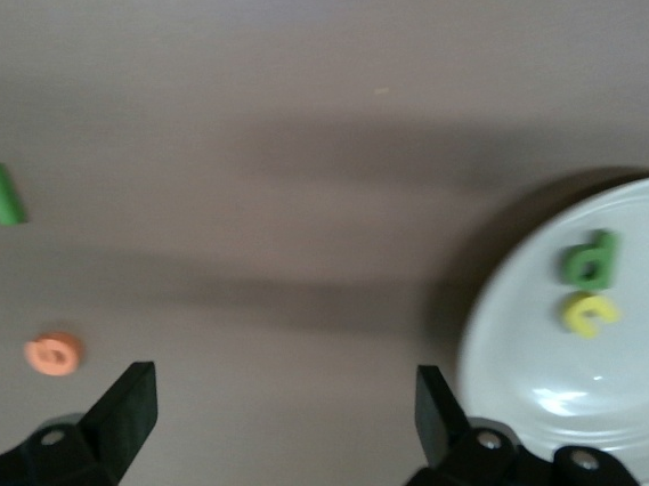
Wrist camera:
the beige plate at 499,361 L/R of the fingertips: right
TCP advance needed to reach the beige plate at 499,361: 85 mm
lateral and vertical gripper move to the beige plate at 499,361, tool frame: right 116 mm, down 35 mm
